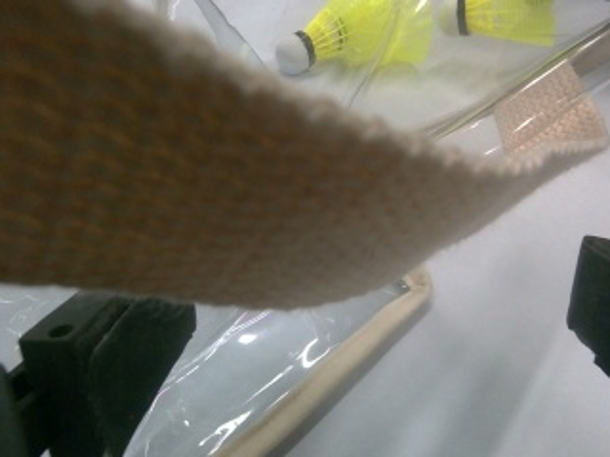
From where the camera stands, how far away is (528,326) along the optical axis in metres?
0.173

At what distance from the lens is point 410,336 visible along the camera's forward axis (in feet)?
0.550

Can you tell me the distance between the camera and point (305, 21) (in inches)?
11.65

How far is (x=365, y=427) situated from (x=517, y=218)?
0.142 metres

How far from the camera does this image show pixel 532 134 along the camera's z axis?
0.117 metres

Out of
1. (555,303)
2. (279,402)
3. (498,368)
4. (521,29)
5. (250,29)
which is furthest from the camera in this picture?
(250,29)

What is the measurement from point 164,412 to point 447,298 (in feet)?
0.397

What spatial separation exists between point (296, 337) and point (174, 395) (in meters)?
0.047

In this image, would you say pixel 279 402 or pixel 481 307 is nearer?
pixel 279 402

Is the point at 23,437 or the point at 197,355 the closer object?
the point at 23,437

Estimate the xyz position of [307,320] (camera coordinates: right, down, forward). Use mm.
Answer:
(1, 37, 166)

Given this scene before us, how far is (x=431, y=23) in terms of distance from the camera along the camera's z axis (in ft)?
1.037

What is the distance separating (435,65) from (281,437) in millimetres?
302

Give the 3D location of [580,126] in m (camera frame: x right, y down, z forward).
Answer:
(0.075, -0.028, 0.107)

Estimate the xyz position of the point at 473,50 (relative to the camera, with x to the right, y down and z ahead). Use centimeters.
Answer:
(14.1, -14.9, 33.4)

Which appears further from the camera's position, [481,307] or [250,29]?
[250,29]

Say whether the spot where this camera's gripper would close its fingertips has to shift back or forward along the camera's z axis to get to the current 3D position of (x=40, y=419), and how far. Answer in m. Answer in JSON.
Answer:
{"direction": "back", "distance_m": 0.052}

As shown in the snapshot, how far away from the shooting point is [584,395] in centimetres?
15.4

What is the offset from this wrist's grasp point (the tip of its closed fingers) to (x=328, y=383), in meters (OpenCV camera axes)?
(-0.010, 0.048, 0.036)

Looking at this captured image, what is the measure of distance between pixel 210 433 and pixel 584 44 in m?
0.165

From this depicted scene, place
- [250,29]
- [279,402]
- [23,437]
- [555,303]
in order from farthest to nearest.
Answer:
[250,29]
[555,303]
[279,402]
[23,437]

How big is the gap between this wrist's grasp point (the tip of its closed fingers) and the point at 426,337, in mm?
74

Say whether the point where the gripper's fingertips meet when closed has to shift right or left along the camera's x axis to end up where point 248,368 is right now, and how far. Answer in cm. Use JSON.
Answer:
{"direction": "left", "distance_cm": 3.9}

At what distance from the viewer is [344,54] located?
0.292 m

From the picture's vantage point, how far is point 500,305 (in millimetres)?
179

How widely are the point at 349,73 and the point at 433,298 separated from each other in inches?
7.84

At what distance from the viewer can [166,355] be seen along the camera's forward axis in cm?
8.3
